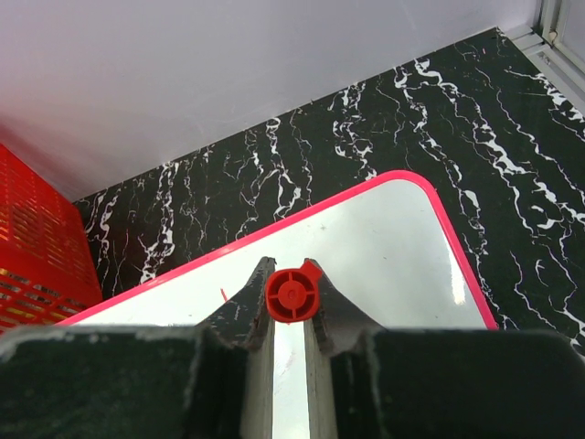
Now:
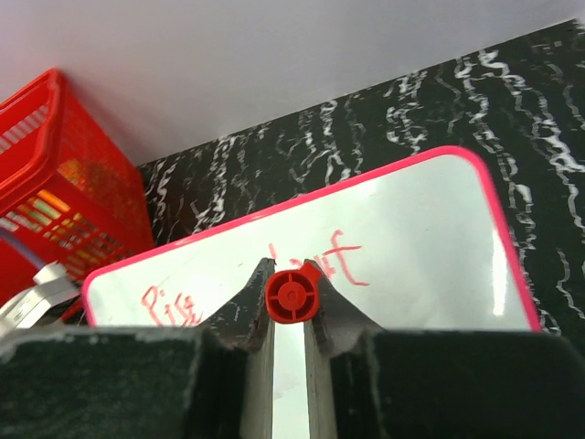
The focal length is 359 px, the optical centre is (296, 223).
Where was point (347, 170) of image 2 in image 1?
[298, 189]
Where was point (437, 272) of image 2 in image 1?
[400, 300]
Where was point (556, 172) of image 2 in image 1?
[500, 175]
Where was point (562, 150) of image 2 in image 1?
[502, 153]
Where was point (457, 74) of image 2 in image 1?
[397, 84]
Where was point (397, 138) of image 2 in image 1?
[344, 152]
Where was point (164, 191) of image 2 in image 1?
[106, 227]
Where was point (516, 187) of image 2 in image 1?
[464, 192]
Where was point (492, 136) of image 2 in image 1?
[435, 144]
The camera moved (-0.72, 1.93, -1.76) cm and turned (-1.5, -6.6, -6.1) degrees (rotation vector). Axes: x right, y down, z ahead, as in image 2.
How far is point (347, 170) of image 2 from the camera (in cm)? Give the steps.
Same point in image 1: (298, 189)
Lens distortion: small
With the camera's turn undone = (298, 189) rotated by (1.5, 6.6, 6.1) degrees = (344, 182)
Shift in y = 182 − 170 = 12 px
Pixels from centre = 182 − 223 = -41 px
Depth = (focal length × move down − pixels from centre × move ahead) / shift = (359 × 1.93 − (-41) × (-1.76)) / 12 = (692.87 − 72.16) / 12 = 620.71 / 12 = 51.7 cm
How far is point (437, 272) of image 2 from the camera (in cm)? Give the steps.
Same point in image 1: (400, 300)
Lens distortion: small
With the camera's turn undone = (400, 300) rotated by (1.5, 6.6, 6.1) degrees = (437, 306)
Shift in y = 306 − 272 = 34 px
Pixels from centre = 306 − 223 = 83 px
Depth = (focal length × move down − pixels from centre × move ahead) / shift = (359 × 1.93 − 83 × (-1.76)) / 34 = (692.87 − (-146.08)) / 34 = 838.95 / 34 = 24.7 cm
